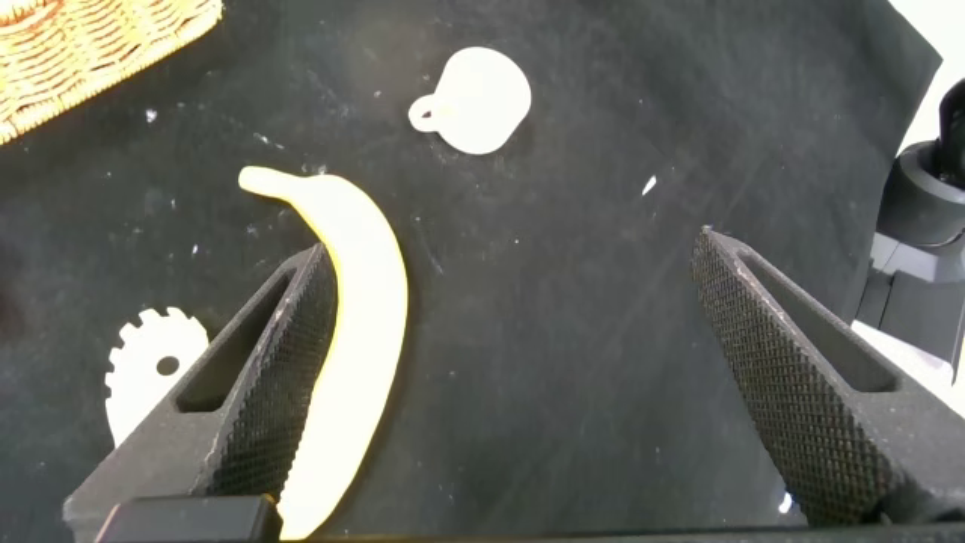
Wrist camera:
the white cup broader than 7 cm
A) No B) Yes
A
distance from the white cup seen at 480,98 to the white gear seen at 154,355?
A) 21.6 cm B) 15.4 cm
A
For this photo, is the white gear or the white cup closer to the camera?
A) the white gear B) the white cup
A
